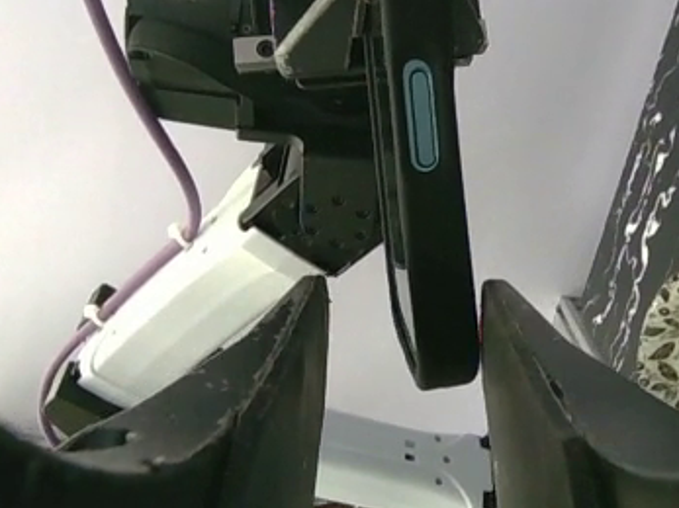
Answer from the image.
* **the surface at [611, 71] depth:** 77 cm
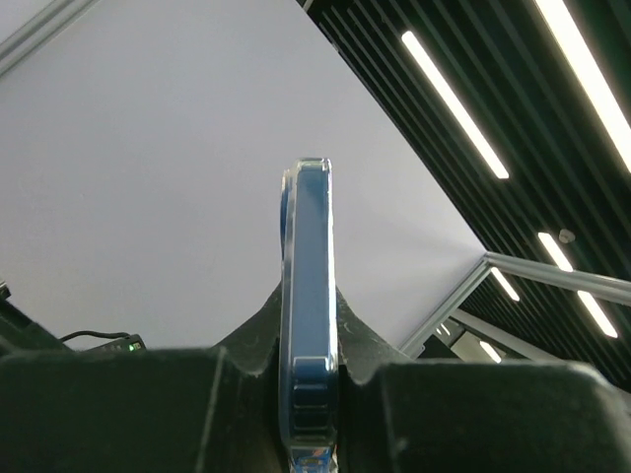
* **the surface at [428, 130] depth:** 299 cm
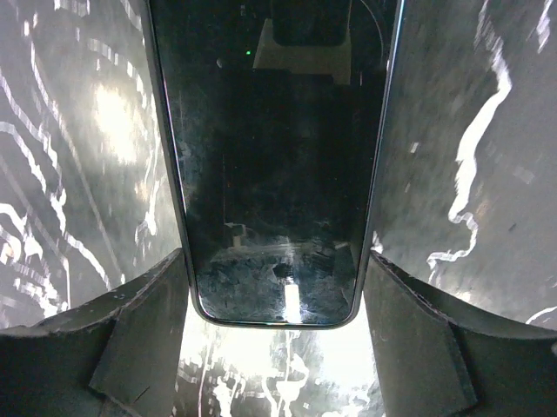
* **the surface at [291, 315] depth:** 15 cm
